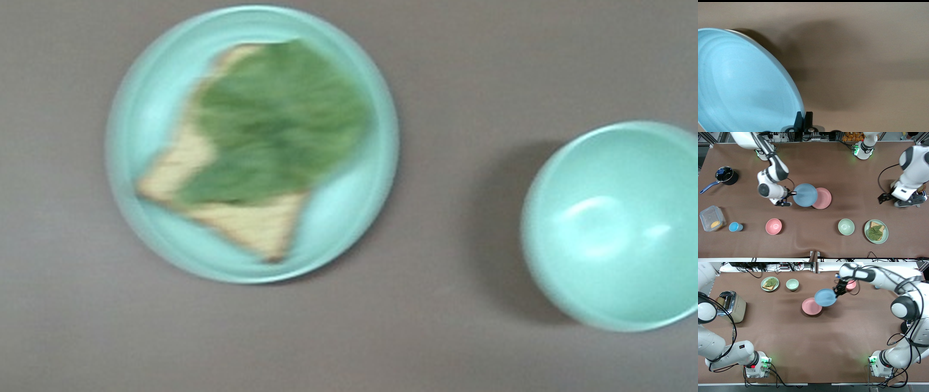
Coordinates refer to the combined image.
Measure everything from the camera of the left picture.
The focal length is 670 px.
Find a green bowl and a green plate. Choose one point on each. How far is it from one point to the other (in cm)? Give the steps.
Green bowl: at (635, 224), depth ≈ 47.2 cm
Green plate: at (142, 129), depth ≈ 48.5 cm
Offset in the image plane ≈ 36.0 cm
Depth offset = 48.5 - 47.2 = 1.3 cm
Distance = sqrt(offset in the image plane^2 + depth offset^2) = sqrt(36.0^2 + 1.3^2) = 36.0 cm
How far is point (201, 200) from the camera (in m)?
0.471
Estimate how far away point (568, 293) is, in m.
0.461
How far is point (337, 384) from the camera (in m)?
0.491
